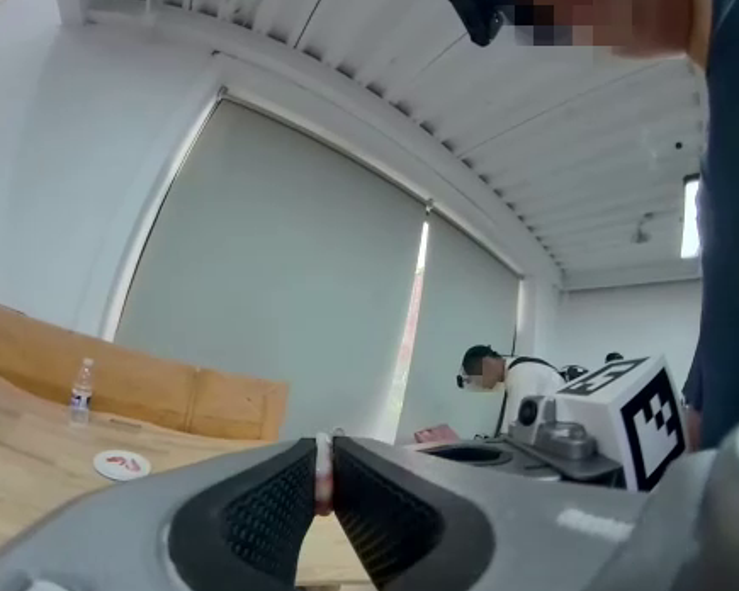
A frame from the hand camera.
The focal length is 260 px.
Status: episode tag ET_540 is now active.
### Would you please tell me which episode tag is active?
ET_540

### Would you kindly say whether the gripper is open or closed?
The gripper is nearly closed, with its fingertips pinched around a small pinkish-white item.

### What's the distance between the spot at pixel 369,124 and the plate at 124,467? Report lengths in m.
Approximately 2.13 metres

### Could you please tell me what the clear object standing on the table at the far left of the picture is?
A clear plastic bottle

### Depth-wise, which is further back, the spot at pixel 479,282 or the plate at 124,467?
The spot at pixel 479,282

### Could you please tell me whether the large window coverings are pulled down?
Yes, the large window coverings are pulled down.

